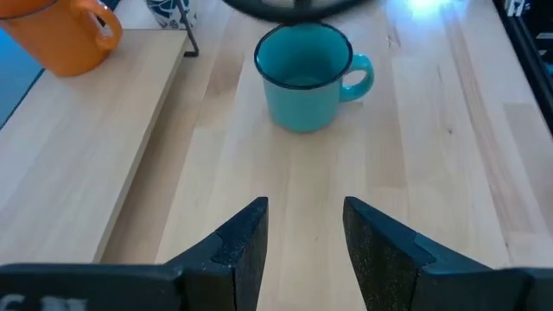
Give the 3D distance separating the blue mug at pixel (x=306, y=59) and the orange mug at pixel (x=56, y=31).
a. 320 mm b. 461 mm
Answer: a
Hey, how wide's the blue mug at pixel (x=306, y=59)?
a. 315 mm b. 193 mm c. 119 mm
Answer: c
